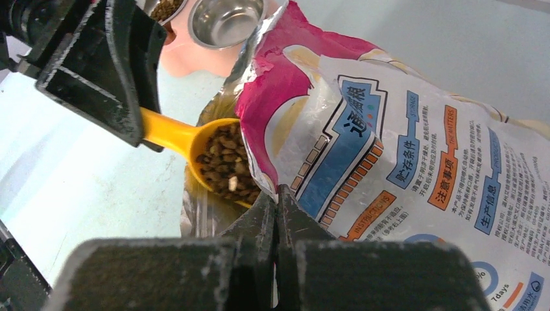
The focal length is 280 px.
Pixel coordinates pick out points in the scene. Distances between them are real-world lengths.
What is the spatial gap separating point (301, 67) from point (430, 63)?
32.4cm

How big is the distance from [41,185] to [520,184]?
652 mm

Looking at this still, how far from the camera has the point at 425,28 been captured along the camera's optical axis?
399mm

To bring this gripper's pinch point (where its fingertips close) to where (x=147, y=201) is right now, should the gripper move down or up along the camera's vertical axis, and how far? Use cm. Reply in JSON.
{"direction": "down", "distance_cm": 5.2}

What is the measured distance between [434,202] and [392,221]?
2.2 centimetres

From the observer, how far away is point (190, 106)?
1.517 ft

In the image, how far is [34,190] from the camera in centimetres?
49.6

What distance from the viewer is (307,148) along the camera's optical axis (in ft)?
0.443

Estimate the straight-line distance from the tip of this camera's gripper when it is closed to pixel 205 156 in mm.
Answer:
78

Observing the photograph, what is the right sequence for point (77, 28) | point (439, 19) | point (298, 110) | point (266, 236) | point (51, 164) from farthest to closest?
point (51, 164)
point (439, 19)
point (77, 28)
point (298, 110)
point (266, 236)

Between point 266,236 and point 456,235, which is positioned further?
point 456,235

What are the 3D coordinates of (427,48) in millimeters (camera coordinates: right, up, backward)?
(210, 150, -389)

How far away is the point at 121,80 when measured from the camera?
0.210 meters

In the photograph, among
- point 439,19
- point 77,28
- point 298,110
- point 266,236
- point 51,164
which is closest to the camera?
point 266,236

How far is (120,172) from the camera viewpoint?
1.505ft

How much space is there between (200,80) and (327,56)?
36.5 centimetres

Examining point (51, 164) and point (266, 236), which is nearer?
point (266, 236)

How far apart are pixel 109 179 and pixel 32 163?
0.192 m

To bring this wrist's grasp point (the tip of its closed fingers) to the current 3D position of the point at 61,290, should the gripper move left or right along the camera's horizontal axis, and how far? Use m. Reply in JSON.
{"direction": "left", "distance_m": 0.024}

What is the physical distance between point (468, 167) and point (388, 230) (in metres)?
0.051

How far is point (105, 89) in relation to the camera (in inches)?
8.30

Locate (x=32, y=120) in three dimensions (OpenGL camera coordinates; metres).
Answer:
(-0.489, 0.070, -0.552)

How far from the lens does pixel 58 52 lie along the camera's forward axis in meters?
0.203

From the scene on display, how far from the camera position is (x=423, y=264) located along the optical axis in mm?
32

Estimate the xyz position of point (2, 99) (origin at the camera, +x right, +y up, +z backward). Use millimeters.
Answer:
(-593, 122, -596)

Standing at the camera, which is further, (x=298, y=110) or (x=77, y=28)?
(x=77, y=28)

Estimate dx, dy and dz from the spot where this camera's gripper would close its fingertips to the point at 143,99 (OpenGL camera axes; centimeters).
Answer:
(-11.4, 6.6, -8.9)
